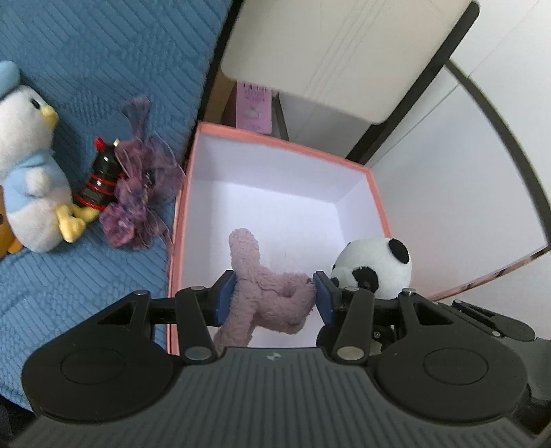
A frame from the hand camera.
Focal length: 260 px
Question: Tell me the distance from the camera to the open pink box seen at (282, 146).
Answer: 37.4 centimeters.

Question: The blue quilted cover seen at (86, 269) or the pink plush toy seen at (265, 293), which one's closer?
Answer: Looks like the pink plush toy.

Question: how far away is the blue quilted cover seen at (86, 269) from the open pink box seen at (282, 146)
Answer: About 34.9 centimeters.

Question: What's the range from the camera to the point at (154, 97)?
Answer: I'd estimate 24.6 centimeters.

